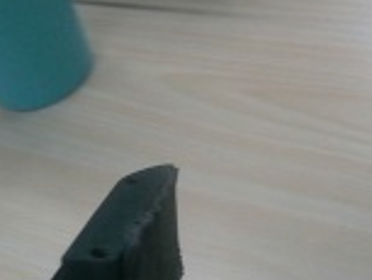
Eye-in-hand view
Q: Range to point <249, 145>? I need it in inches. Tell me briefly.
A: Point <249, 145> sits about 9.4 inches away.
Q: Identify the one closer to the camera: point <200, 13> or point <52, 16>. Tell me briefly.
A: Point <52, 16>, it seems.
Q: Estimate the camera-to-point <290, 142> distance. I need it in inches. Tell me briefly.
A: It's 9.2 inches away.
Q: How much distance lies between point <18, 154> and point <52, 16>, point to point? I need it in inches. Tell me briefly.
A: The distance is about 2.8 inches.
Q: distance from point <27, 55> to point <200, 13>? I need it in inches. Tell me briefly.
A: Roughly 4.1 inches in a straight line.
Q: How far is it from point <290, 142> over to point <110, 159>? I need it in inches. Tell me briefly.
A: About 3.4 inches.
